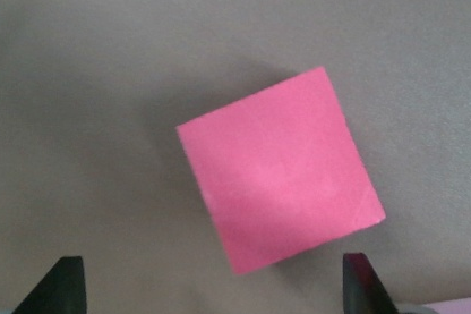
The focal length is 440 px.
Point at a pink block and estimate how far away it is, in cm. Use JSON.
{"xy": [284, 184], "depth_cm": 15.2}
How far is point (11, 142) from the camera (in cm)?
23.3
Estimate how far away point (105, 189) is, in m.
0.226
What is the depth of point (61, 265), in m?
0.138
